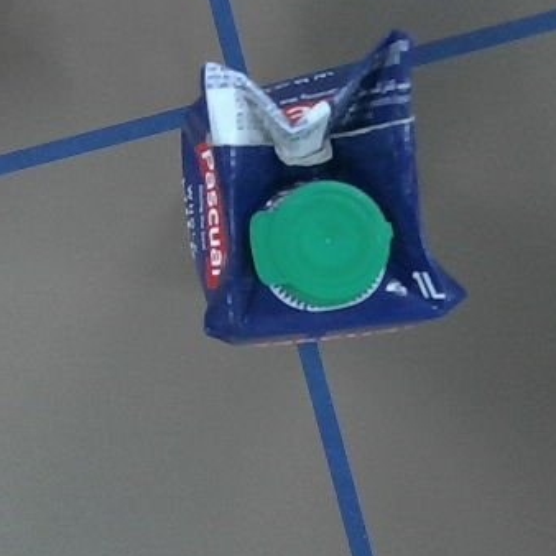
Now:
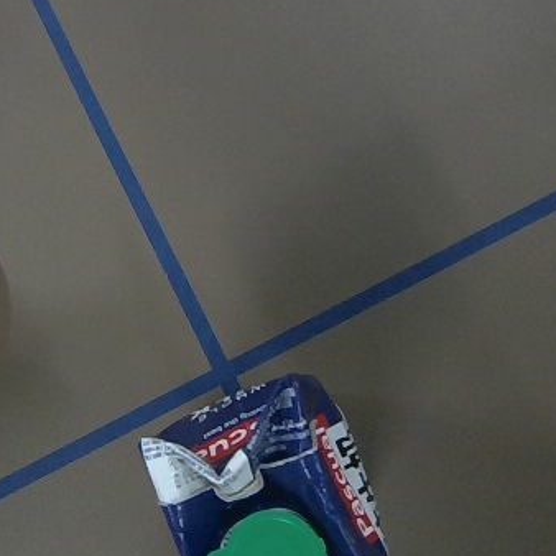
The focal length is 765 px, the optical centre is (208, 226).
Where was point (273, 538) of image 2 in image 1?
[332, 211]
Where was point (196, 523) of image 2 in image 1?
[247, 178]
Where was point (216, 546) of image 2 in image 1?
[264, 209]
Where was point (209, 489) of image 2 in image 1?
[270, 144]
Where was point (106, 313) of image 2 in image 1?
[126, 6]
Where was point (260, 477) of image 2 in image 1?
[329, 147]
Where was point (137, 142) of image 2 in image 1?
out of view
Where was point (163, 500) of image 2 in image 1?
[218, 140]
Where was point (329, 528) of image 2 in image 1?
[401, 214]
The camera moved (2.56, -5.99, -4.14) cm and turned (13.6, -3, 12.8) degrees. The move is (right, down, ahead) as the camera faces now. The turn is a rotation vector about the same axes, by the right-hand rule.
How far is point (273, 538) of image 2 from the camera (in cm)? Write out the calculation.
Match in image 1: (332, 211)
Lens distortion: small
With the camera's turn undone = (332, 211) rotated by (-13.6, 3, -12.8) degrees = (390, 362)
Parallax in y = 362 - 538 = -176 px
Pixels from centre = 362 - 226 = 136 px
Depth = (focal length * move down - pixels from centre * move ahead) / parallax = (765 * (-5.99) - 136 * (-4.14)) / (-176) = (-4582.35 - (-563.04)) / (-176) = -4019.31 / (-176) = 22.8 cm
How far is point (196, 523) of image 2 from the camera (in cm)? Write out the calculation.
Match in image 1: (247, 178)
Lens distortion: small
With the camera's turn undone = (247, 178) rotated by (-13.6, 3, -12.8) degrees = (297, 347)
Parallax in y = 347 - 523 = -176 px
Pixels from centre = 347 - 226 = 121 px
Depth = (focal length * move down - pixels from centre * move ahead) / parallax = (765 * (-5.99) - 121 * (-4.14)) / (-176) = (-4582.35 - (-500.94)) / (-176) = -4081.41 / (-176) = 23.2 cm
